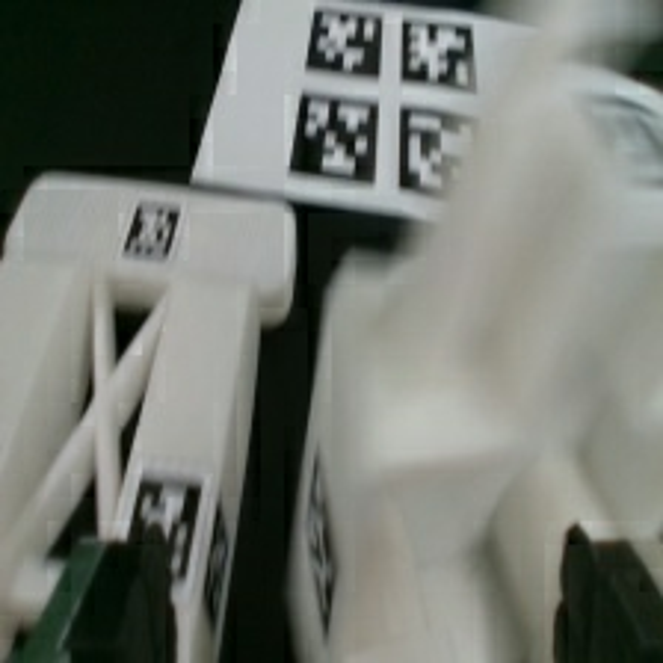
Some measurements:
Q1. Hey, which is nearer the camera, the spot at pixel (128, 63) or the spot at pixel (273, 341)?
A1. spot at pixel (273, 341)

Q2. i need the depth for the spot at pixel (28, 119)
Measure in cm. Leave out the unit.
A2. 27.7

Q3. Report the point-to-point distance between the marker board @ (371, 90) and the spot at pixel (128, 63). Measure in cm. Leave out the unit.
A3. 15.7

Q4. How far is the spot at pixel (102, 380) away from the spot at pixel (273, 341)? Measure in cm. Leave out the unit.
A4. 7.0

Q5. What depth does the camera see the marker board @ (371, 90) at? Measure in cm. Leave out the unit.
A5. 29.6

